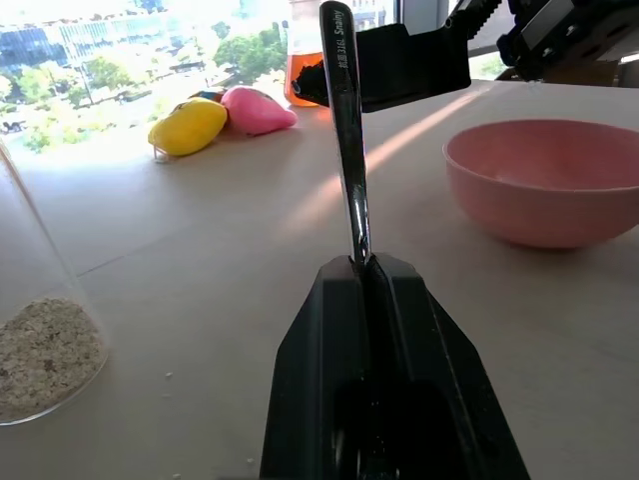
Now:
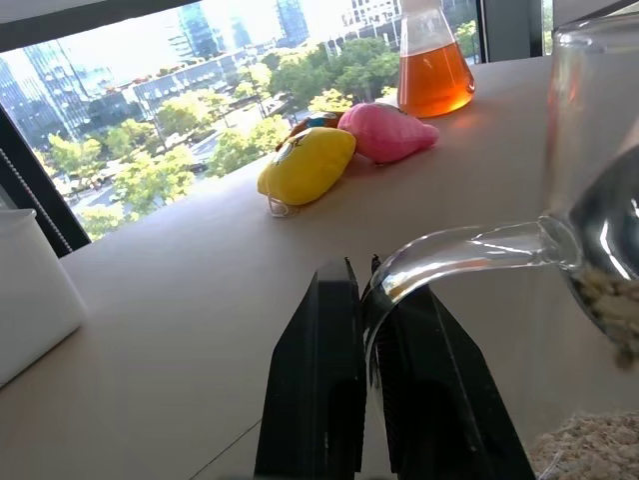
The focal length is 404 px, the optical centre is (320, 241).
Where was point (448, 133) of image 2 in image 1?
[309, 120]
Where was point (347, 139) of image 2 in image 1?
[219, 110]
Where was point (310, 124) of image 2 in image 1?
[201, 95]
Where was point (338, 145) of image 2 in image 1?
[212, 114]
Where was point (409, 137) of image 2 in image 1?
[269, 117]
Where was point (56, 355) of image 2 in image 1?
out of view
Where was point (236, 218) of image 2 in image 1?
[126, 159]
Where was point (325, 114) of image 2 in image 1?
[214, 91]
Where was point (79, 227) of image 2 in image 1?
out of view
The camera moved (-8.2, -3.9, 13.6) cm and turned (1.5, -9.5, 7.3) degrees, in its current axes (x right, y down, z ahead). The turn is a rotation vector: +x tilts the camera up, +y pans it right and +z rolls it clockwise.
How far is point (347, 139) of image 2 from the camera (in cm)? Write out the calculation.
Match in image 1: (219, 110)
Lens distortion: small
Without the rotation = (219, 110) rotated by (-1.5, 9.5, -7.3) degrees = (274, 134)
Disparity in x = 274 − 347 = -73 px
Pixels from centre = 274 − 320 = -46 px
Depth = (focal length × move right − pixels from centre × move ahead) ÷ disparity = (404 × (-8.2) − (-46) × 13.6) ÷ (-73) = (-3312.8 − (-625.6)) ÷ (-73) = -2687.2 ÷ (-73) = 36.8 cm
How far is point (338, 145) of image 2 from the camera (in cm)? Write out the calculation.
Match in image 1: (212, 114)
Lens distortion: small
Without the rotation = (212, 114) rotated by (-1.5, 9.5, -7.3) degrees = (268, 139)
Disparity in x = 268 − 338 = -70 px
Pixels from centre = 268 − 320 = -52 px
Depth = (focal length × move right − pixels from centre × move ahead) ÷ disparity = (404 × (-8.2) − (-52) × 13.6) ÷ (-70) = (-3312.8 − (-707.2)) ÷ (-70) = -2605.6 ÷ (-70) = 37.2 cm
